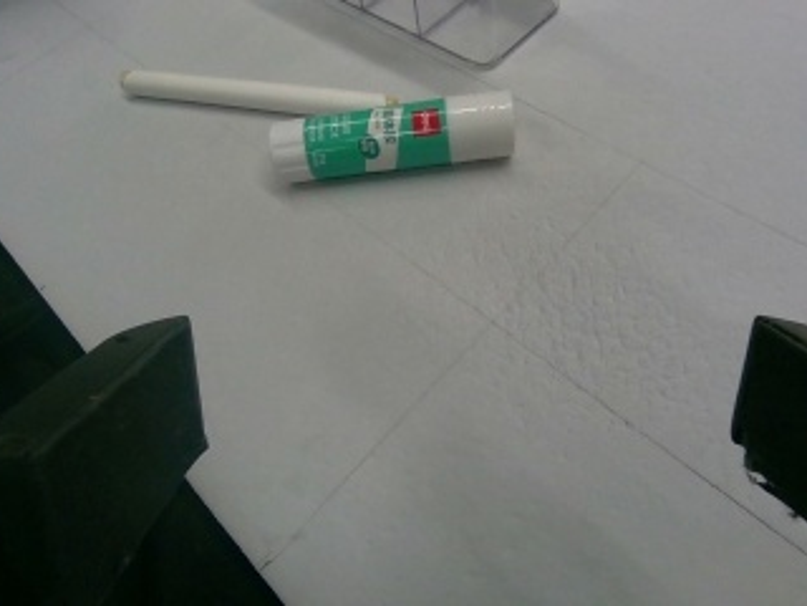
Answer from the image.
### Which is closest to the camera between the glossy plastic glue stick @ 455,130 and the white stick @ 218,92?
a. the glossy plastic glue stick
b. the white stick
a

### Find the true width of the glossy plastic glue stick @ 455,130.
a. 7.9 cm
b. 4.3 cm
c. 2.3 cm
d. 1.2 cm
c

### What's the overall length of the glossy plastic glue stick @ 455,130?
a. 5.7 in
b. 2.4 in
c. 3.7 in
c

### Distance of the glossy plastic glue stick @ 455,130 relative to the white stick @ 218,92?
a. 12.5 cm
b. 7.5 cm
a

